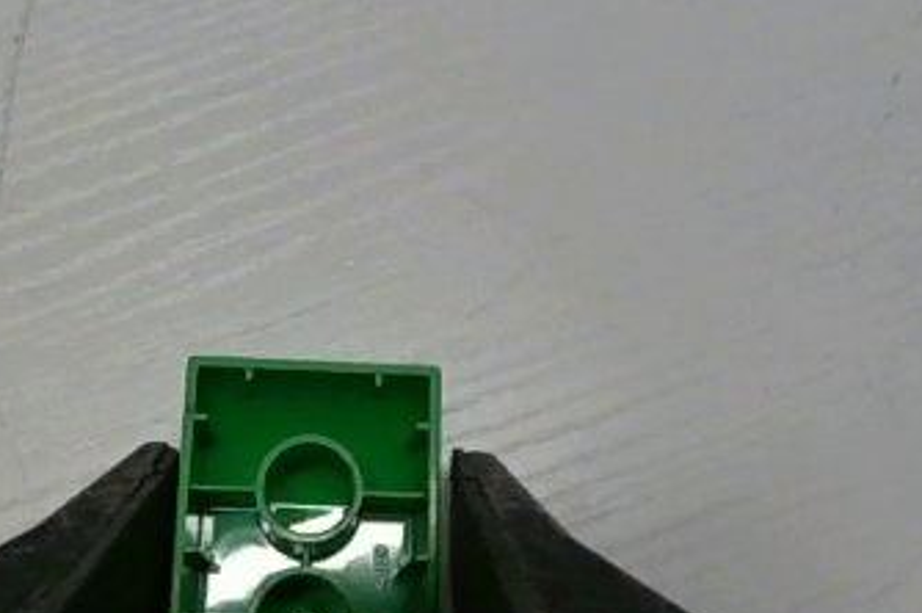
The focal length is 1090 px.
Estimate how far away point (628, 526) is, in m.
0.153
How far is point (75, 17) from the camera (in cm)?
17.1
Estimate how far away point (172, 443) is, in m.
0.154
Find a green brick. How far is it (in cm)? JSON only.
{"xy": [310, 479], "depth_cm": 13.4}
